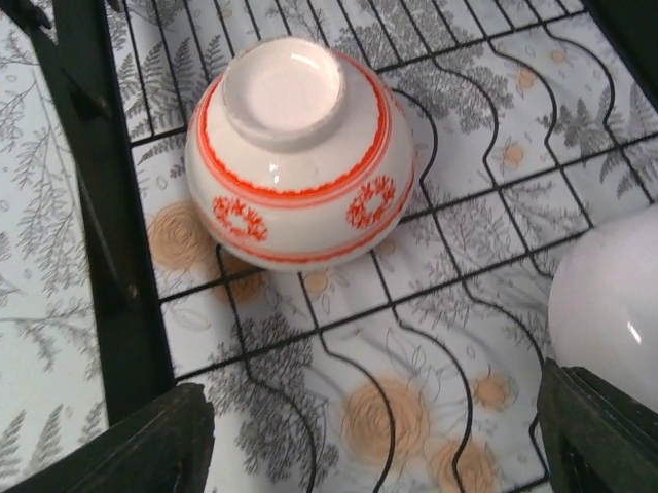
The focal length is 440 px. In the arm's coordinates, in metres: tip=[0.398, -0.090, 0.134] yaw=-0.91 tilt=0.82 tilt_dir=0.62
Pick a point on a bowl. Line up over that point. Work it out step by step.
Bowl: pixel (301, 149)
Where the gripper would land: (367, 415)
Error right in the image ≈ -0.026 m
Error up in the image ≈ 0.095 m
Image right, in the arm's axes = (cos(yaw), sin(yaw)) = (cos(-0.91), sin(-0.91)) = (0.614, -0.790)
Image up, in the arm's axes = (-sin(yaw), cos(yaw)) = (0.790, 0.614)
Move = error right · image right + error up · image up = -0.026 · (0.614, -0.790) + 0.095 · (0.790, 0.614) = (0.059, 0.079) m
Goal = tip + move = (0.398, -0.090) + (0.059, 0.079) = (0.457, -0.011) m
Length of the move = √(0.059² + 0.079²) = 0.099 m
Lined up before moving (within 0.02 m)? 0.099 ≥ 0.02, so no
